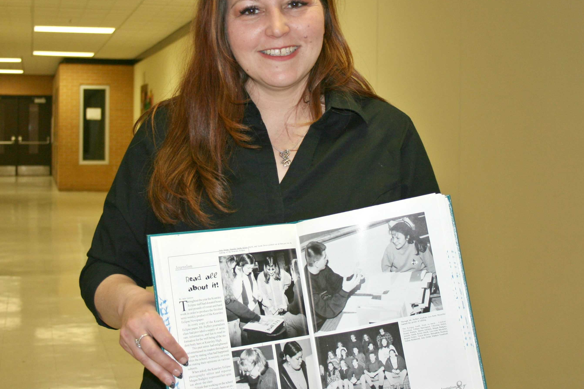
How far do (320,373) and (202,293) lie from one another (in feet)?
0.73

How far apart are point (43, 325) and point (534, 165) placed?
3909 mm

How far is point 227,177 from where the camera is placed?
125cm

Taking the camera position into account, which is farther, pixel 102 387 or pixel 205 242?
pixel 102 387

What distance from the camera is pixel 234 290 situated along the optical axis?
1044mm

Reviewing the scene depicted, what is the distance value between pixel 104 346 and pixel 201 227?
13.0 ft

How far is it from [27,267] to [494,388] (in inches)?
215

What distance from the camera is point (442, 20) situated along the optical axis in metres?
3.97

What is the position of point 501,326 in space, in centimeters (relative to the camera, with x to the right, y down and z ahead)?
(112, 70, 356)

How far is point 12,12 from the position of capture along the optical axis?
394 inches

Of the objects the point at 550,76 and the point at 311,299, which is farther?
the point at 550,76

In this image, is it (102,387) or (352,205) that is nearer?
(352,205)

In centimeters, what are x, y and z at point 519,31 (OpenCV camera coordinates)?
(113, -81, 326)

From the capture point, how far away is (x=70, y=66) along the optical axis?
16.7 meters

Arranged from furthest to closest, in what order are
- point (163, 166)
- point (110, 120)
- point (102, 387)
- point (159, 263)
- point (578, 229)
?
point (110, 120)
point (102, 387)
point (578, 229)
point (163, 166)
point (159, 263)

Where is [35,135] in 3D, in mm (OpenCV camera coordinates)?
(-8569, -1975, 22483)

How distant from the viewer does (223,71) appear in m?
1.34

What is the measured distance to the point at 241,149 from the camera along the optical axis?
4.20 feet

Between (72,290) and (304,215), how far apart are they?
18.6 ft

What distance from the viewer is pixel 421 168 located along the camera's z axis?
128cm

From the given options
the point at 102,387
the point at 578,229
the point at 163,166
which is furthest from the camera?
the point at 102,387

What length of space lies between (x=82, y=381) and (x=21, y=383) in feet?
1.14

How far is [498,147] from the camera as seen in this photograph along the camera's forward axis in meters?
3.49
